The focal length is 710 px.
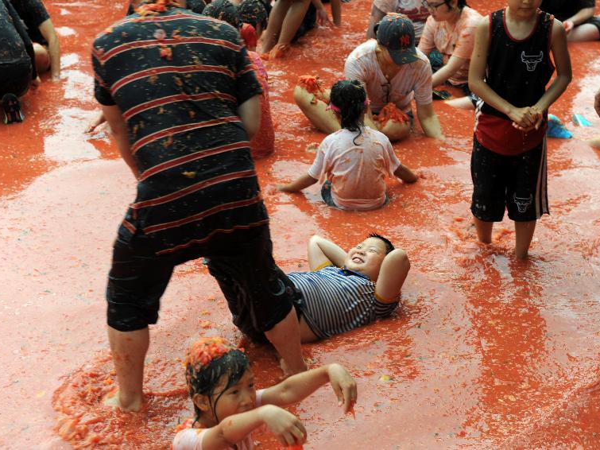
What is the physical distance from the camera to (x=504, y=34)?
11.4ft

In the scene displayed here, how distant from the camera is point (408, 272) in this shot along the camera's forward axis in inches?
138

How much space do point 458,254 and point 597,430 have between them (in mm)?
1499

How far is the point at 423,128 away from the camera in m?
5.70

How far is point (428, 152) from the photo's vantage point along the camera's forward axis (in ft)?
17.9

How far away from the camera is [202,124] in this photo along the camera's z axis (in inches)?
96.6

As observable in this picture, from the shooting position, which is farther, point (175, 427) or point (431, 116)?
point (431, 116)

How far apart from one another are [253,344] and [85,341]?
0.78 m

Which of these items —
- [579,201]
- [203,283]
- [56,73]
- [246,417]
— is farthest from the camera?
[56,73]

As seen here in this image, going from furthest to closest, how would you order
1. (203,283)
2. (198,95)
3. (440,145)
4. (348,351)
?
(440,145)
(203,283)
(348,351)
(198,95)

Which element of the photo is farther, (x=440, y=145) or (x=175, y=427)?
(x=440, y=145)

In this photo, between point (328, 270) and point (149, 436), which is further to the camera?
point (328, 270)

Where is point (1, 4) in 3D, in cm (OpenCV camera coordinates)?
(-247, -183, 593)

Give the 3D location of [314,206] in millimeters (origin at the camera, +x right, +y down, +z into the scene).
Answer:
(95, -124, 4738)

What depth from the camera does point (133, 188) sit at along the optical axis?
194 inches

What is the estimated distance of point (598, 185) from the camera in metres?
4.90

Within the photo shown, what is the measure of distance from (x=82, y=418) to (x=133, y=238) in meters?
0.83

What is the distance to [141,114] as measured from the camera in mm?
2418

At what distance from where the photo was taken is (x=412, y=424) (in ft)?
9.01

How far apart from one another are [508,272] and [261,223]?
1801 mm

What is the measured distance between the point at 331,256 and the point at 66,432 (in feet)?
5.32

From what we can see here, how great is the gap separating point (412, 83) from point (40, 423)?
12.3 ft

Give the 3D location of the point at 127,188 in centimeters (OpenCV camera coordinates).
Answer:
(-118, -25, 491)
